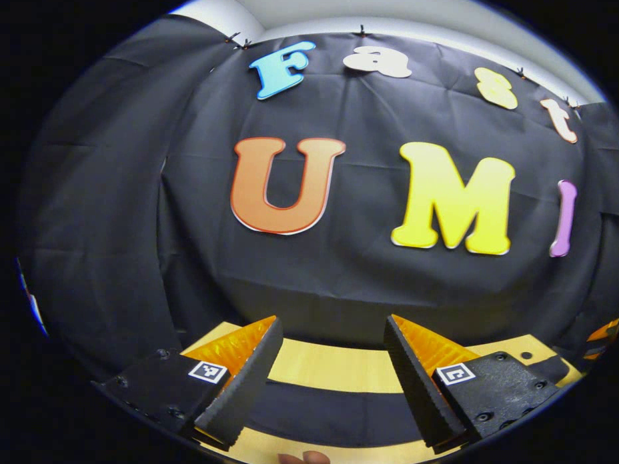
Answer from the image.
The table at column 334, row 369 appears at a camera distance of 17 in.
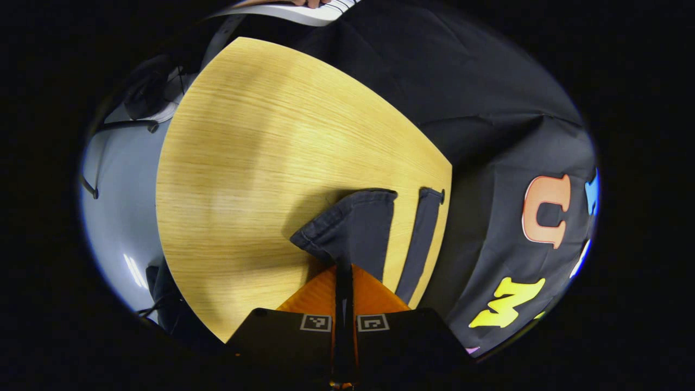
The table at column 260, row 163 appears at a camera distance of 5 in.
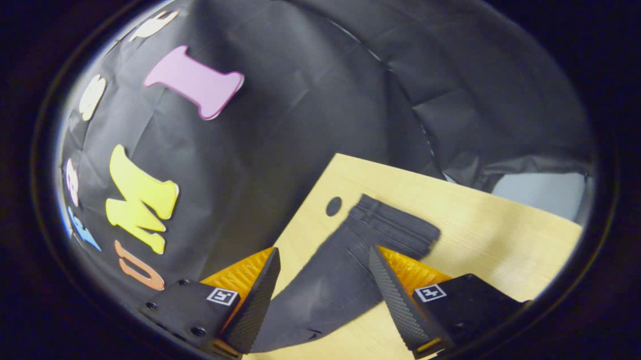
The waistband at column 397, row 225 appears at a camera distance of 10 in.
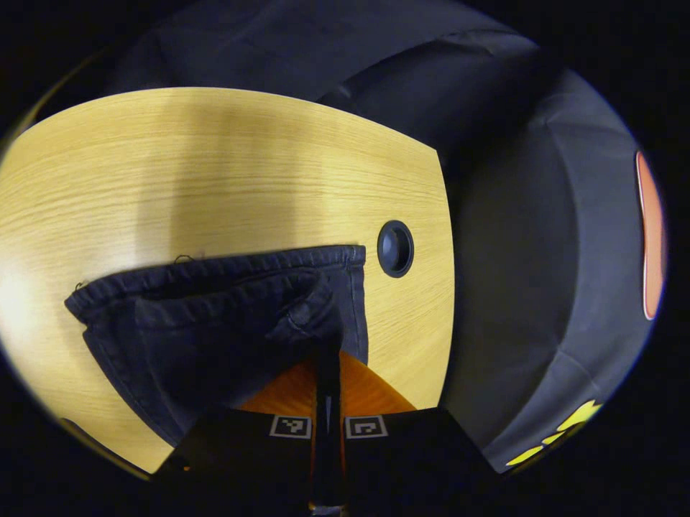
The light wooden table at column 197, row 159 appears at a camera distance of 4 in.
